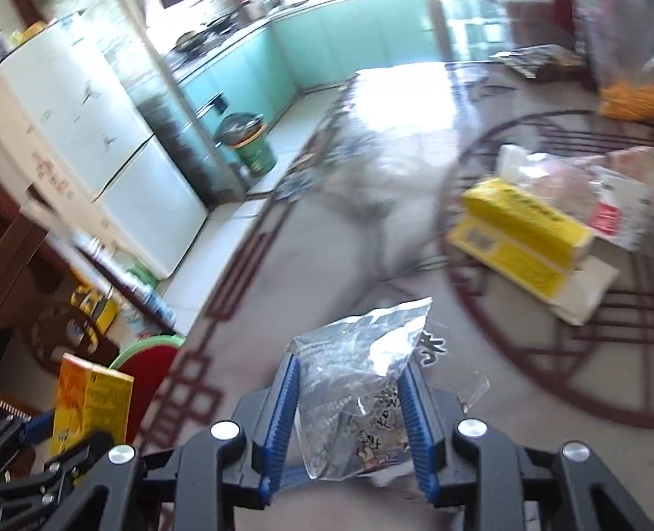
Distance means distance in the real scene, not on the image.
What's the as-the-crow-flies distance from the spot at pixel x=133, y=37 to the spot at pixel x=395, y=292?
Somewhere around 178.4 centimetres.
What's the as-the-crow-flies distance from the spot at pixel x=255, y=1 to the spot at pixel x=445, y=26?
Somewhere around 240.0 centimetres.
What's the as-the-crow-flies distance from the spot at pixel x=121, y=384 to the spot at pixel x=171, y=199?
Somewhere around 177.1 centimetres.
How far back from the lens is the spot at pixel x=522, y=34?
81.4 centimetres, roughly.
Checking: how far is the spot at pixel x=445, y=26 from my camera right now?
It's about 91.3 centimetres away.
